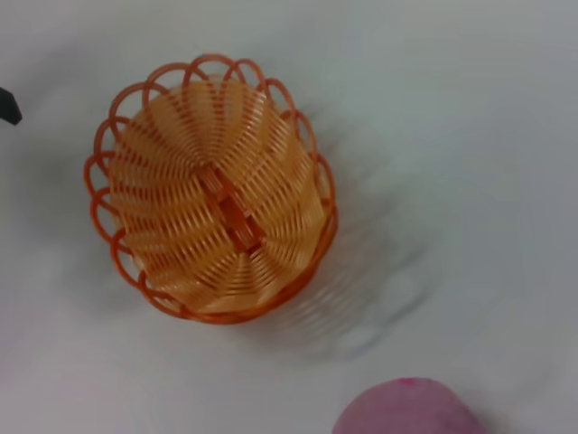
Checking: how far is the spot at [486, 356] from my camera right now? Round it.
about 24 cm
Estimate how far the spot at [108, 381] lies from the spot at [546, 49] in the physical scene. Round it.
about 31 cm
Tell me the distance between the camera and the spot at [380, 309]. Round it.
about 27 cm
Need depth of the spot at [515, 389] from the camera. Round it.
about 23 cm
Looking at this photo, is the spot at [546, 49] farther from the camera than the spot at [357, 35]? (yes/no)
no
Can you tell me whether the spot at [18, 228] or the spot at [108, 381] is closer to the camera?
the spot at [108, 381]
